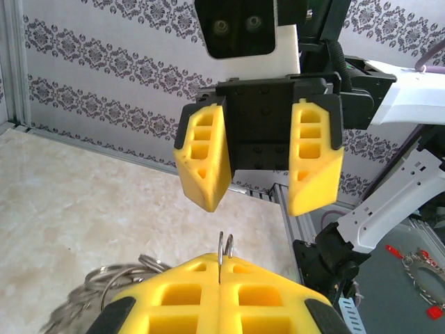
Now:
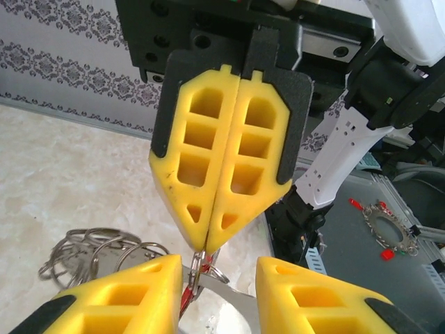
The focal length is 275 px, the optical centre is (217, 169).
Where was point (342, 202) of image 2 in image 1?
[378, 249]
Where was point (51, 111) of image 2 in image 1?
[91, 146]
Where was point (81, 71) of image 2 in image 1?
[121, 110]
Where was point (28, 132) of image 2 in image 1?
[70, 165]
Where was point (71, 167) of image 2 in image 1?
[106, 200]
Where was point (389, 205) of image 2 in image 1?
[432, 255]
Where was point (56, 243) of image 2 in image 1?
[86, 276]
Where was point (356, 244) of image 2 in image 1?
[397, 297]
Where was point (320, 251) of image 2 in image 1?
[356, 302]
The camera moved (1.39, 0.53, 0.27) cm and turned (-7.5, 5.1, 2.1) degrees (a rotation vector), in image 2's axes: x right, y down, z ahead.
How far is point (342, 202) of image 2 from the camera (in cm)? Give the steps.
Match in image 1: (378, 249)
Lens distortion: small
With the camera's turn undone = (378, 249) rotated by (7.5, -5.1, -2.1) degrees = (345, 203)
Disparity in x = 345 - 342 = 3 px, too small to triangulate
Estimated depth: about 80.1 cm
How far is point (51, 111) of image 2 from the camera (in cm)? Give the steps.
Match in image 1: (91, 146)
Lens distortion: small
With the camera's turn undone = (91, 146) rotated by (7.5, -5.1, -2.1) degrees = (56, 113)
Disparity in x = 56 - 51 = 5 px, too small to triangulate
Estimated depth: about 67.6 cm
